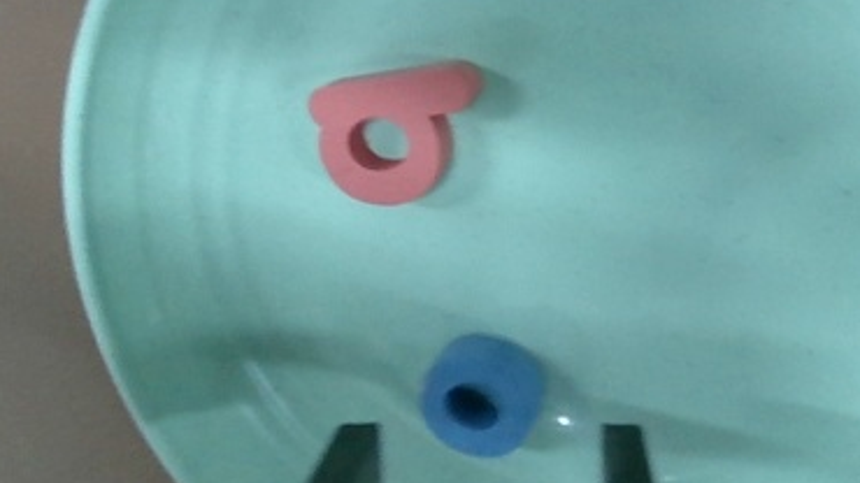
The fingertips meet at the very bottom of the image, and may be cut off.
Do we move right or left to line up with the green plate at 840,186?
right
